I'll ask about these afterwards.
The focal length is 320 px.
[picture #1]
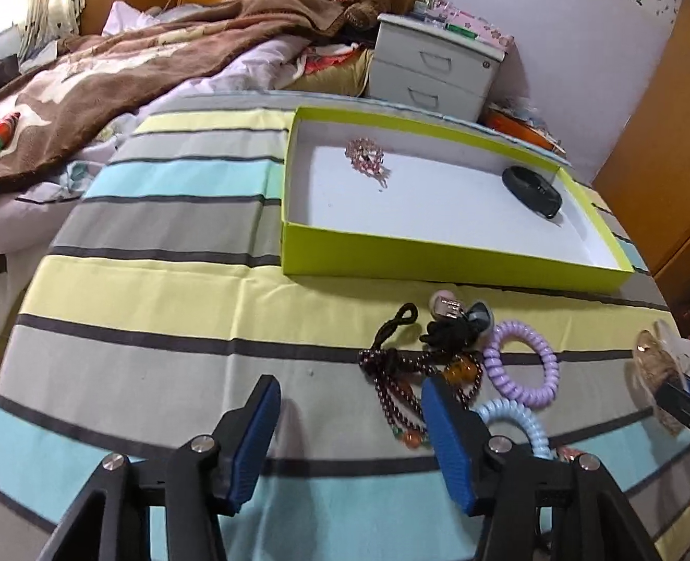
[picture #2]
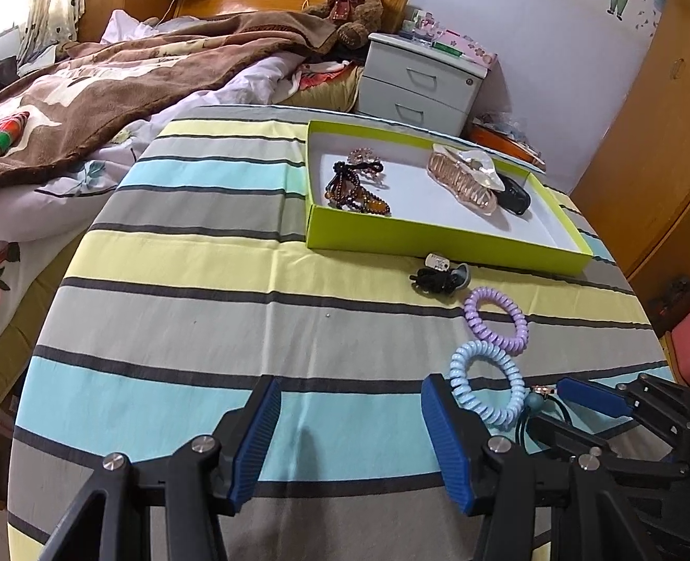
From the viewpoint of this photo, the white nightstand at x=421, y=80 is 0.887 m away.
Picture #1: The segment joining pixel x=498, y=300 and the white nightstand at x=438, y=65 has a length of 0.937 m.
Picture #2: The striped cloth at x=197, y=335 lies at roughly 0.156 m from the camera.
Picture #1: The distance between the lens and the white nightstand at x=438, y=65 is 0.799 m.
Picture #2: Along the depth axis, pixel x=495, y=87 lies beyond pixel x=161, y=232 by 0.930 m.
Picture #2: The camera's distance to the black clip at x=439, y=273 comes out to 0.205 m.
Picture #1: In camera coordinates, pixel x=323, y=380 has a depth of 0.135 m.
